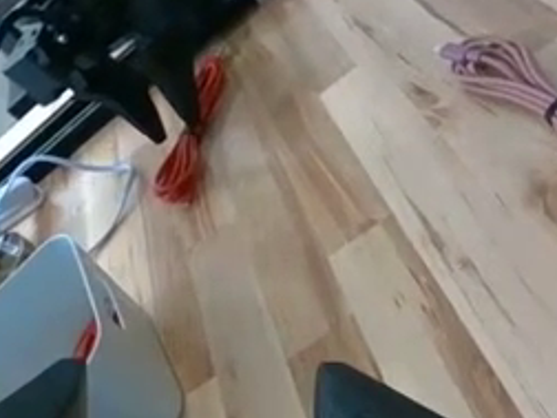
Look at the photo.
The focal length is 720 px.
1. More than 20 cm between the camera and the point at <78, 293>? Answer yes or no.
Yes.
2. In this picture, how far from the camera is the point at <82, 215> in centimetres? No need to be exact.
64 cm.
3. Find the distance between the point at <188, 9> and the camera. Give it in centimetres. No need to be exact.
48 cm.
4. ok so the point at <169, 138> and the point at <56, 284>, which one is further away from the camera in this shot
The point at <169, 138>.
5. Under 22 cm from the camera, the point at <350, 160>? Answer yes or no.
No.
